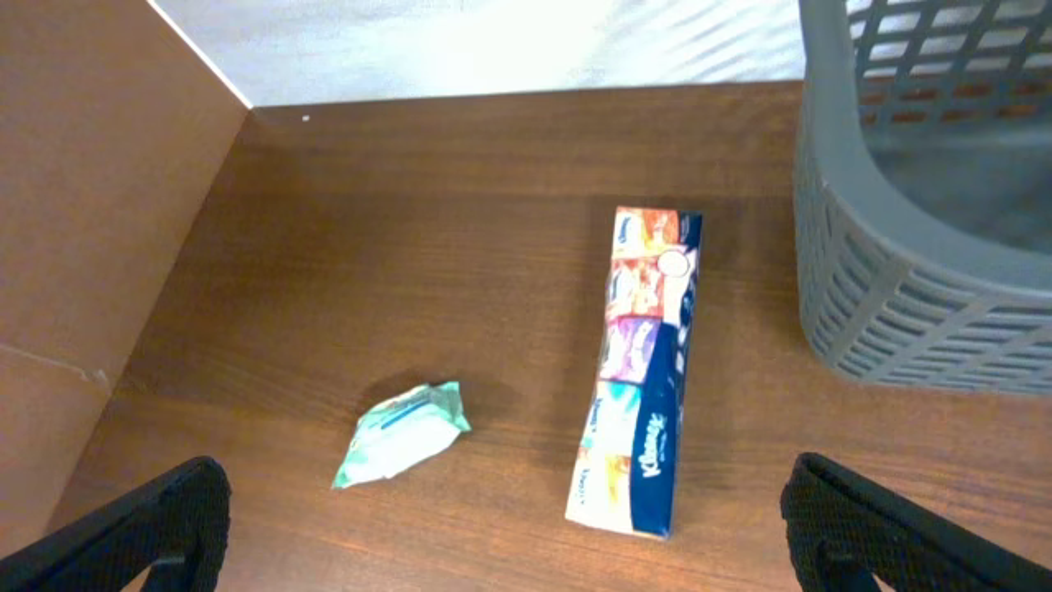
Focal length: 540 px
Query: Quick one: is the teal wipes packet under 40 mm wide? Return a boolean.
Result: False
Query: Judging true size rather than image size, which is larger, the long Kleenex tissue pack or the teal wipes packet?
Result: The long Kleenex tissue pack
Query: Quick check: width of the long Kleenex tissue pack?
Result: Around 66 mm
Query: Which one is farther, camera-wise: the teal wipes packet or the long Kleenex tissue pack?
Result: The teal wipes packet
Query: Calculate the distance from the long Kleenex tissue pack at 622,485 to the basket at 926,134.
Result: Around 387 mm
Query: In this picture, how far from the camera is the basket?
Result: Around 444 mm
